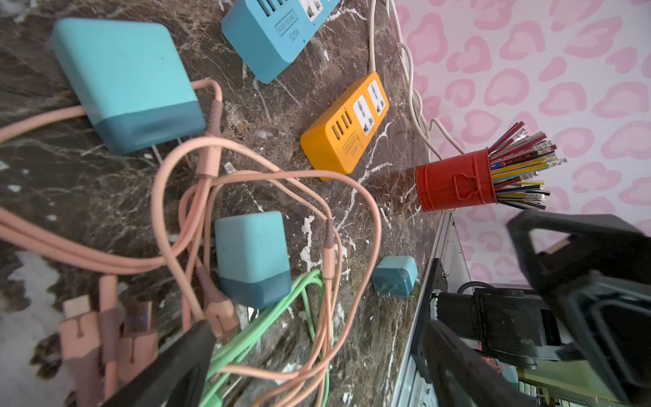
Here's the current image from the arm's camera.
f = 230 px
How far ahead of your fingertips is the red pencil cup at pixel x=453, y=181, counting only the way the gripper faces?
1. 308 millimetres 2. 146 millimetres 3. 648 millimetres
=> 1
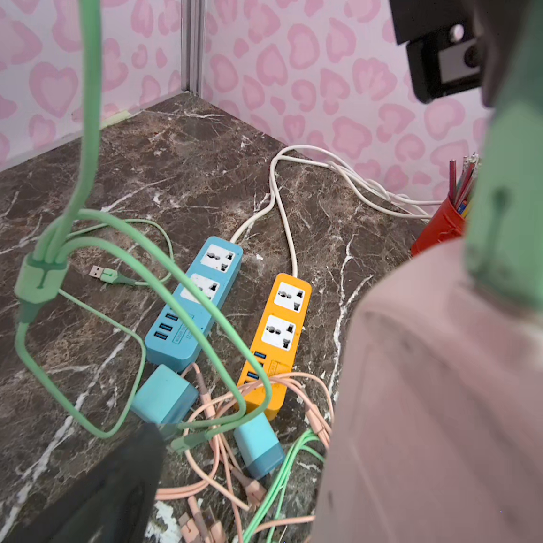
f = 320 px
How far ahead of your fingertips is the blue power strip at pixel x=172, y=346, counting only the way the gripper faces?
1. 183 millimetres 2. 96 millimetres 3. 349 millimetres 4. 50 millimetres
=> 1
